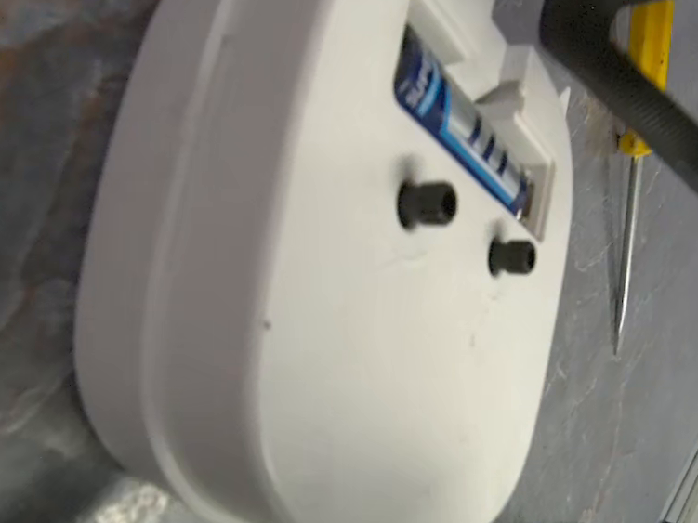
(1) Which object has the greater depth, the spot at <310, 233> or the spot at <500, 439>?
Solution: spot at <500, 439>
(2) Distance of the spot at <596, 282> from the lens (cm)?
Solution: 27.7
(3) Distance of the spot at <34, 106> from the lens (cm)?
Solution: 8.8
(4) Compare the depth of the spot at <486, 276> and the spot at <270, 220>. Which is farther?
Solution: spot at <486, 276>
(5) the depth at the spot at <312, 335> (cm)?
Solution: 7.8
